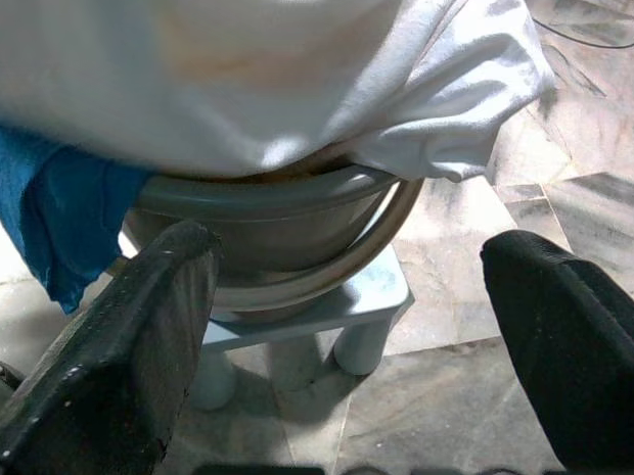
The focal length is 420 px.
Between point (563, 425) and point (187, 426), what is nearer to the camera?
point (563, 425)

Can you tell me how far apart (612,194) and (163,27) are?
115.0 centimetres

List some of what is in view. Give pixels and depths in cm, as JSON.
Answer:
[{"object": "small pale stool", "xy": [372, 300], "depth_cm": 48.5}, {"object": "grey basket", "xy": [269, 194], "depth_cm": 19.7}, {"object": "tan curved bar", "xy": [388, 216], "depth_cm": 33.1}]

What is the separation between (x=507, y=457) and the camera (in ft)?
2.215

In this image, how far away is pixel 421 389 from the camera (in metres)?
0.718

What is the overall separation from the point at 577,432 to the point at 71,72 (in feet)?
0.616

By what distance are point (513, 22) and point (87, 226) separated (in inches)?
8.99

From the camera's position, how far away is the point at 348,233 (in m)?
0.308

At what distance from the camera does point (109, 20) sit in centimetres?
14.5

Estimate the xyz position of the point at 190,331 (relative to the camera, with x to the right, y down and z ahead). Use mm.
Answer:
(-25, 19, 83)

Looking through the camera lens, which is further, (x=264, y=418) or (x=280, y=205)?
(x=264, y=418)

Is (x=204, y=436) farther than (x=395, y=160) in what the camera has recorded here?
Yes

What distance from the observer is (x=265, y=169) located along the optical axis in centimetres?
18.9

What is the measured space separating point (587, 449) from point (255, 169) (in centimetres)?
15.5

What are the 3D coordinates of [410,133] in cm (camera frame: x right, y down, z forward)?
(4.4, -4.9, 19.6)

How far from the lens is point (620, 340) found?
0.061 meters

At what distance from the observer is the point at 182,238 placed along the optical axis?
8.7 centimetres

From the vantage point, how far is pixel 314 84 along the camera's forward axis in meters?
0.180
